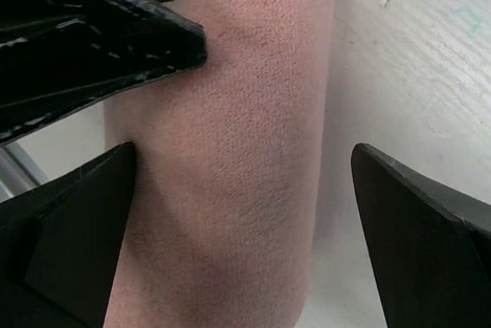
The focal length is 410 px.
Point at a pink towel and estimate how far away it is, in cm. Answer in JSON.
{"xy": [249, 108], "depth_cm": 13.1}
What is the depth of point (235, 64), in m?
0.13
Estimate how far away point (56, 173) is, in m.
0.26
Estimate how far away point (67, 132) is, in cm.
25.1
